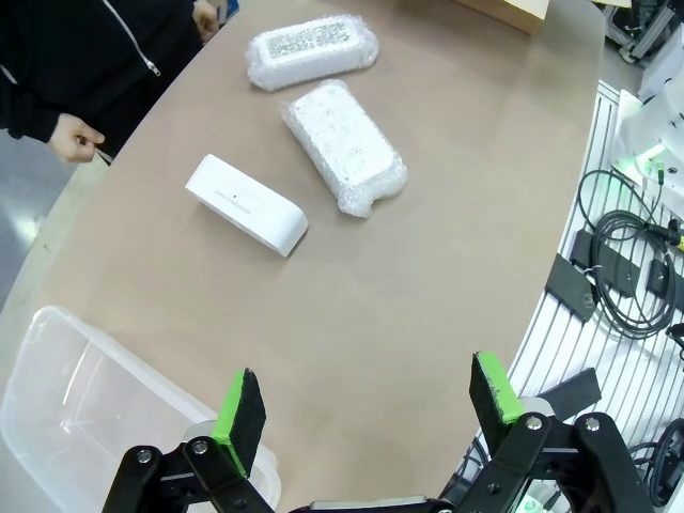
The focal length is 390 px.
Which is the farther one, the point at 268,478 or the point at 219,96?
the point at 219,96

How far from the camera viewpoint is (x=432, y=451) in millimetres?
390

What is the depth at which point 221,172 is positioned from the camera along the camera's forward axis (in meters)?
0.394

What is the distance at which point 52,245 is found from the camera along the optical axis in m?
1.396

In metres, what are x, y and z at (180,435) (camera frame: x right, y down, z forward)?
(-0.190, 0.206, 0.398)

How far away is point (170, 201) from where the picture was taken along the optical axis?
466 millimetres

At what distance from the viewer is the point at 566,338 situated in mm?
551

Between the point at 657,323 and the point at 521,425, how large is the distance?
0.672 meters

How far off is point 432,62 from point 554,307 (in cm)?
42.7

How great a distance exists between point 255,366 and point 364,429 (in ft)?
0.460

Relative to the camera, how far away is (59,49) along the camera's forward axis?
1.320 ft

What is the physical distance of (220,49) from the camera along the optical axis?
0.523 m

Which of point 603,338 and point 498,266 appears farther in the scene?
point 603,338

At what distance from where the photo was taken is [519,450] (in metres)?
0.080

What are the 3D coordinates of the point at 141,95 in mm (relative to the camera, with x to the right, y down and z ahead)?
(-371, -307, 606)

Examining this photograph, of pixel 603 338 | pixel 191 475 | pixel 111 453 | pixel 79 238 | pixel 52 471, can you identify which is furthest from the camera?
pixel 603 338

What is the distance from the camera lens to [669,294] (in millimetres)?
532

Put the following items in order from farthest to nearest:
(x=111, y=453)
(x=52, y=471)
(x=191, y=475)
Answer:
(x=111, y=453)
(x=52, y=471)
(x=191, y=475)

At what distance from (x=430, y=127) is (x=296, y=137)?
17.4cm

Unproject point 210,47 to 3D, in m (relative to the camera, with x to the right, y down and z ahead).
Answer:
(-0.209, -0.340, 0.526)

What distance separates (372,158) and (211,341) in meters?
0.276

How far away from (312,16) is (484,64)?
0.921ft

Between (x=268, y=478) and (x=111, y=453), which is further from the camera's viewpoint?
(x=111, y=453)
